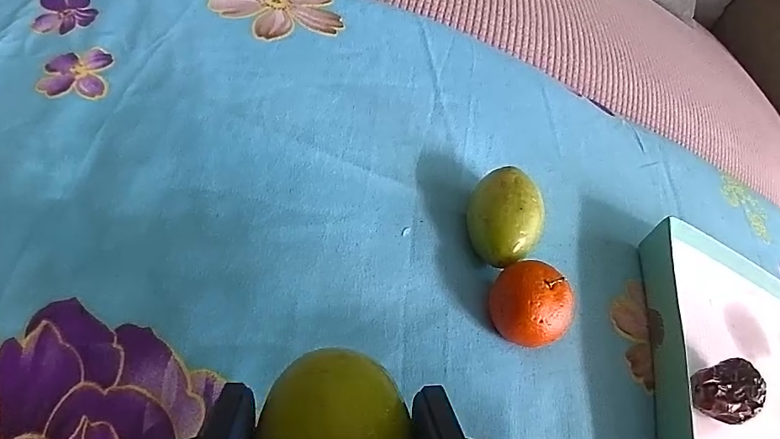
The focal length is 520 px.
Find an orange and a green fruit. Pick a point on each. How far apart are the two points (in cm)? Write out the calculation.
Orange: at (530, 304), depth ~ 20.1 cm
Green fruit: at (334, 425), depth ~ 10.2 cm
Gap across the image ~ 8.4 cm
Depth gap = 20.1 - 10.2 = 9.9 cm
Straight-line distance = sqrt(gap across the image**2 + depth gap**2) = sqrt(8.4**2 + 9.9**2) = 13.0 cm
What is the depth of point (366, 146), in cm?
25.4
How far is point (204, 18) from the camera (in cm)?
27.9
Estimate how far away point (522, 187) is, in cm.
22.8
